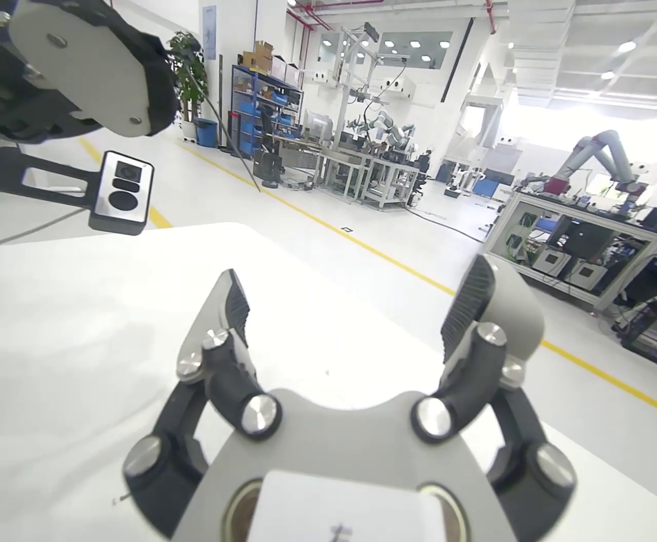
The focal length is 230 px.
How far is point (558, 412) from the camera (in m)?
1.239
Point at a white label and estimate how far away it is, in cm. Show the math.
Position in the image: (297, 507)
Edges: (256, 506), (440, 506)
Span in pixels = 440 - 256 = 184 px
Physical span ~ 3.5 cm
Depth = focal length * physical span / span in pixels = 230 * 3.5 / 184 = 4.4 cm
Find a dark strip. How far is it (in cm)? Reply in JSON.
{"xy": [470, 23], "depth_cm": 517.7}
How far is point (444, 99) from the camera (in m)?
5.754
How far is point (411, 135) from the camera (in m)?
3.942
